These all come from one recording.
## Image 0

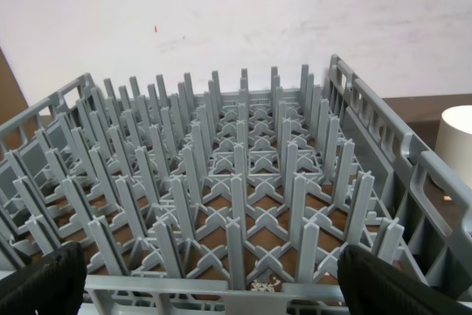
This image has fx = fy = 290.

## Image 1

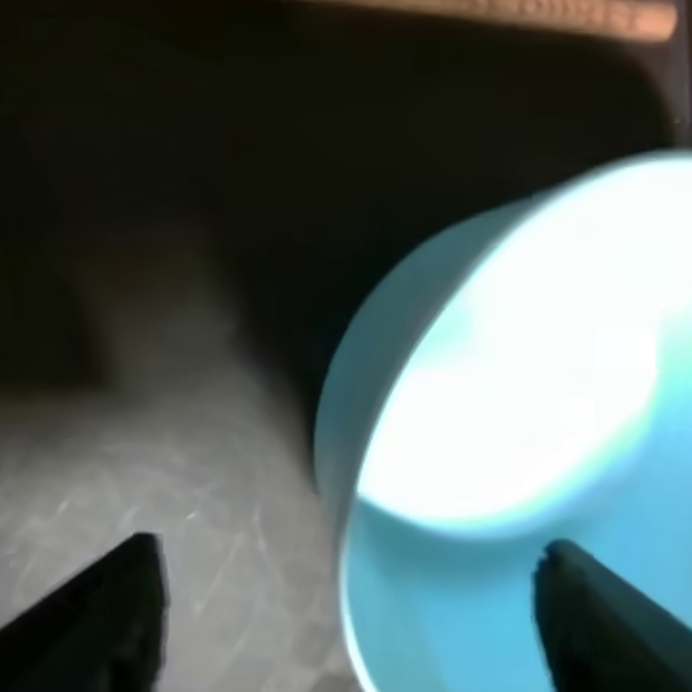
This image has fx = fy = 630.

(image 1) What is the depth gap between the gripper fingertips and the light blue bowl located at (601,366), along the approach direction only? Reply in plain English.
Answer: The fingertips would draw even with the light blue bowl located at (601,366) after a forward move of 6.4 cm.
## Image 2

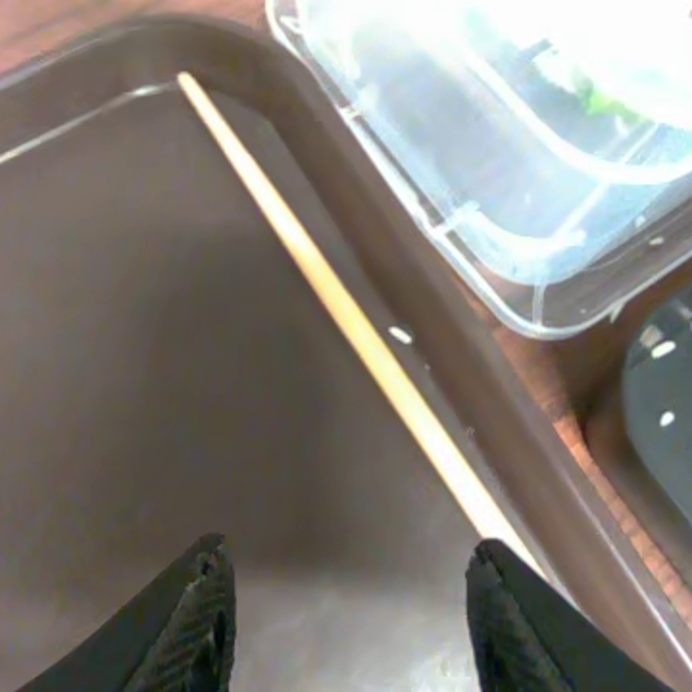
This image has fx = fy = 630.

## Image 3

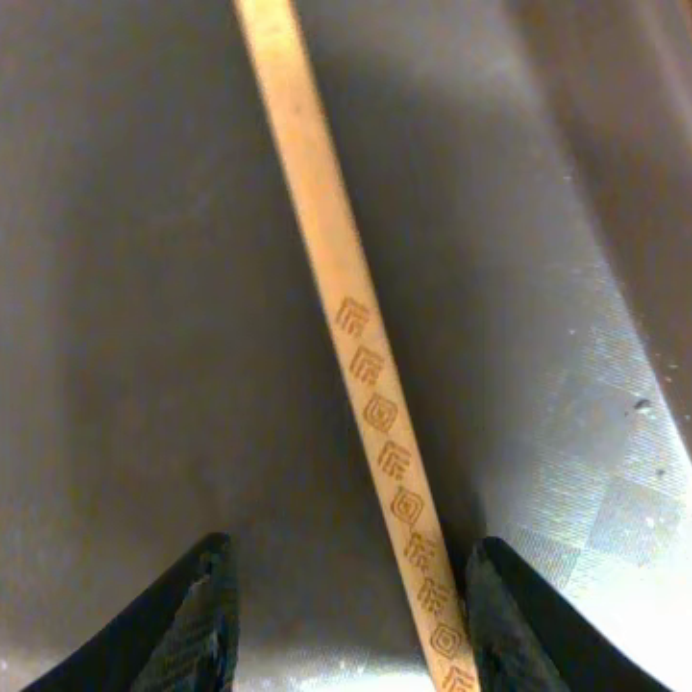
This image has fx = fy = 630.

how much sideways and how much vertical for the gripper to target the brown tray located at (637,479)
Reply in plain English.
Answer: Aiming the tool tip at the brown tray located at (637,479) without moving forward requires 4.1 cm right and 1.8 cm up.
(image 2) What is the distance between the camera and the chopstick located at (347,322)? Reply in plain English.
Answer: The z-distance from the camera to the chopstick located at (347,322) is 16.5 cm.
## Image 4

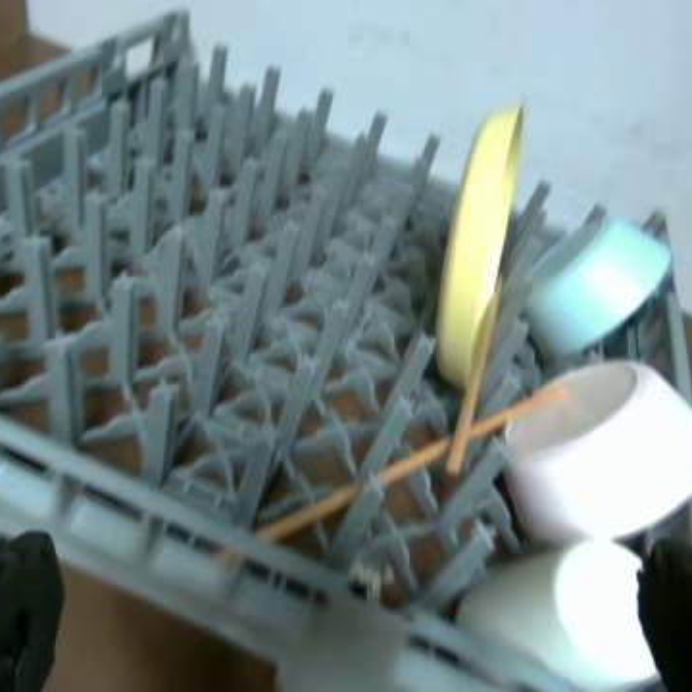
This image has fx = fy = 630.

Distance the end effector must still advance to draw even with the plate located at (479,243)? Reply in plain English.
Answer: For the fingertips to be even with the plate located at (479,243), the arm must advance 24.5 cm.
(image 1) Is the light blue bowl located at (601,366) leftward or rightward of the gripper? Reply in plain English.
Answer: In the photo, the light blue bowl located at (601,366) is found to the right of the gripper.
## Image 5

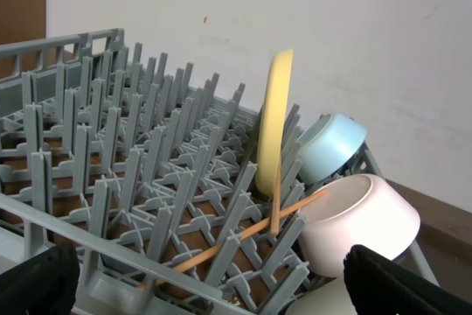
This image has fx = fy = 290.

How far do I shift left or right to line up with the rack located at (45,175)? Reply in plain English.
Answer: The side-to-side move that centers the gripper on the rack located at (45,175) is 13.5 cm left.
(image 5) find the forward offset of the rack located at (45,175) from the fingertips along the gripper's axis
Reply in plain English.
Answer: The along-axis distance from the fingertips to the rack located at (45,175) works out to 12.8 cm.
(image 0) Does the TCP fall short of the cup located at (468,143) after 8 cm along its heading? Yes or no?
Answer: Yes
